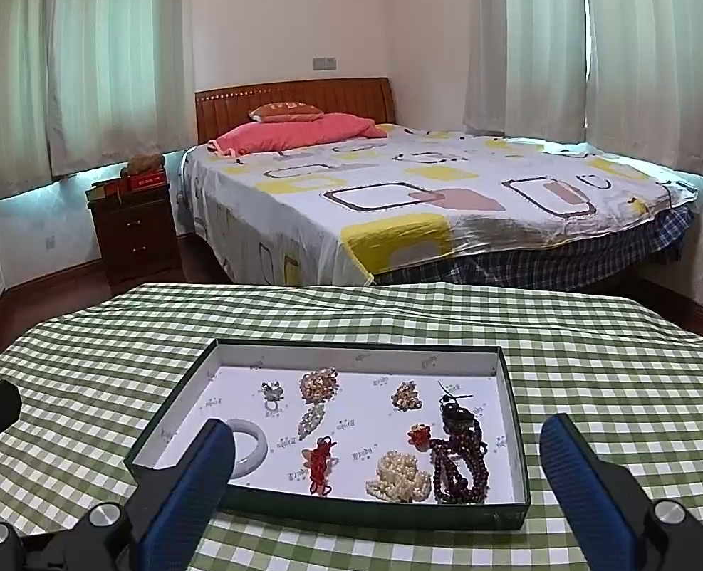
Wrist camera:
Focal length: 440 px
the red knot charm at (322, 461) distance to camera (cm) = 34.9
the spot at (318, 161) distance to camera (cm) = 161.5
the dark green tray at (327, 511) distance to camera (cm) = 28.8
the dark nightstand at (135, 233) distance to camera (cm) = 213.6
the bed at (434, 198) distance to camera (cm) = 94.1
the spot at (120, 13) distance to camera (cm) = 190.4
